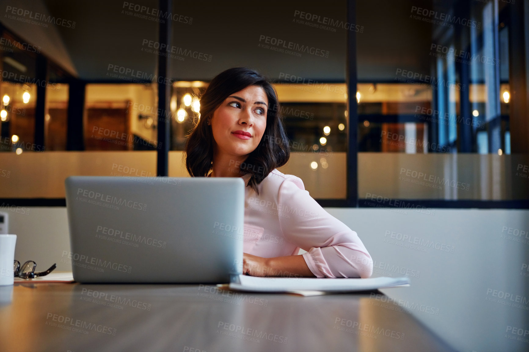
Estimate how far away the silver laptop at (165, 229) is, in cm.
87.1
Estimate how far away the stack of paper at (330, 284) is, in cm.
82.0
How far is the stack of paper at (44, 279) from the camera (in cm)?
108.6
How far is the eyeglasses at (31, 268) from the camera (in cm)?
112.8
